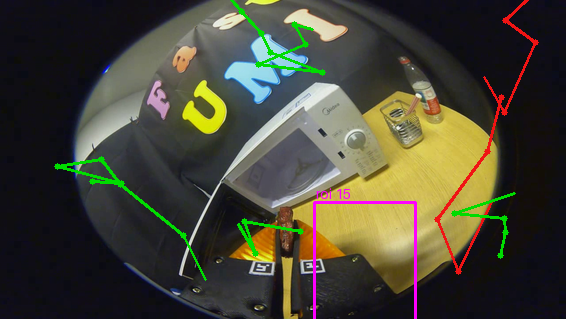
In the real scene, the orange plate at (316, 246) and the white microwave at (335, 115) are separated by 21.6 cm, point to point.
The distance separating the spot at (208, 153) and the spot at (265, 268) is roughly 91.7 cm.
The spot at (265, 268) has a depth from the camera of 5.9 cm.
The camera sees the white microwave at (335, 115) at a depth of 21.9 cm.
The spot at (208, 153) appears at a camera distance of 82.2 cm.
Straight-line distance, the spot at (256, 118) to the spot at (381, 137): 57.5 cm.
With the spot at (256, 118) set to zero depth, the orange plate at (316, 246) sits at -60.0 cm.
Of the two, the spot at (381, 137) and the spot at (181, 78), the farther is the spot at (181, 78).
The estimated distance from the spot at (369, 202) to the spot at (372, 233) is 8.3 cm.
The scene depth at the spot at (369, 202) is 27.5 cm.
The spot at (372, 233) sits 21.8 cm from the camera.
